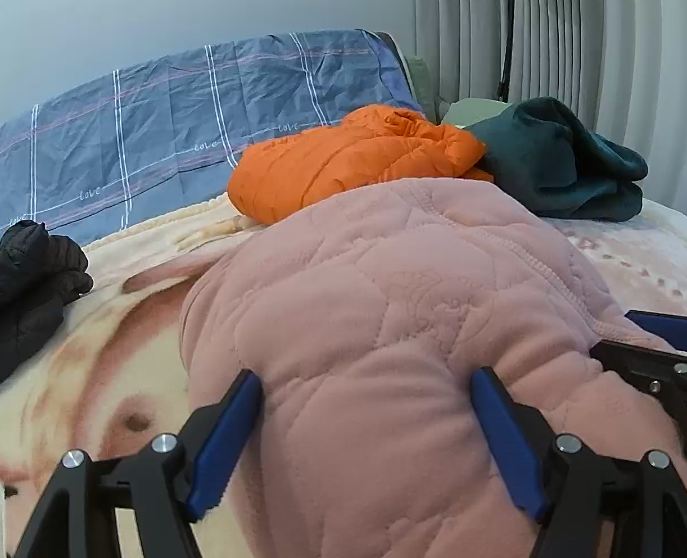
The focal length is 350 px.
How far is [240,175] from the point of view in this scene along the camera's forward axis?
462 mm

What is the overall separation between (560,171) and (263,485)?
378 millimetres

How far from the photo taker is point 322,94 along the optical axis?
99.7 centimetres

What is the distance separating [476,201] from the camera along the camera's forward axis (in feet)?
0.605

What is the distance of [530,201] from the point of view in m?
0.331

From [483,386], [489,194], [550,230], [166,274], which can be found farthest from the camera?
[166,274]

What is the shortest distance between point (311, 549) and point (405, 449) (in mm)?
44

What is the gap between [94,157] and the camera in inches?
29.65

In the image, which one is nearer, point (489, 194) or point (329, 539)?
point (329, 539)

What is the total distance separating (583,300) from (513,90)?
123.2cm

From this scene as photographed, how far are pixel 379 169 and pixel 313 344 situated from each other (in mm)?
230

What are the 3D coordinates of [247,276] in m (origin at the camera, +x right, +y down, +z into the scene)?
(-0.044, -0.001, 0.156)

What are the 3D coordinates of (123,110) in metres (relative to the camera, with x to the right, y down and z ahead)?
(-0.658, -0.499, 0.784)

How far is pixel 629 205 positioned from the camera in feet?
1.052

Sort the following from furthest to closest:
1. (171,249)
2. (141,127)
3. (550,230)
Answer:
(141,127) > (171,249) > (550,230)

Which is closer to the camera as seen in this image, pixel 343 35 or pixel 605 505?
pixel 605 505

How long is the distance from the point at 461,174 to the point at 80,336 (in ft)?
1.392

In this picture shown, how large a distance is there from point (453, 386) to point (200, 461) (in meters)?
0.080

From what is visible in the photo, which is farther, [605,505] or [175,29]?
[175,29]

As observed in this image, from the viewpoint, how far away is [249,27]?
0.958 metres

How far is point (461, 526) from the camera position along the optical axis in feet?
0.227

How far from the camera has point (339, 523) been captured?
8.0cm

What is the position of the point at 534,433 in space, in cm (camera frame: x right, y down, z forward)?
(4.9, 4.0, 7.3)
